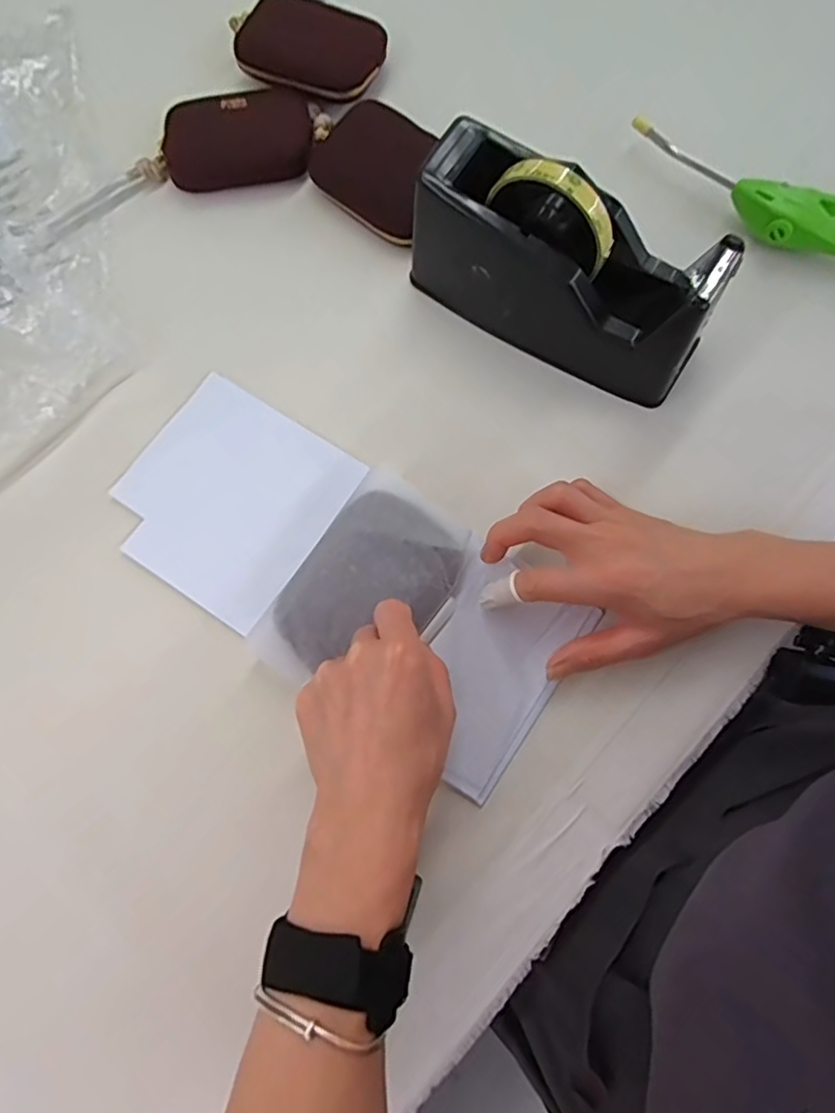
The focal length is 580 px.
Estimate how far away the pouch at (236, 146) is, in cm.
46.5
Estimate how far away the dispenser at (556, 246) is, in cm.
38.2
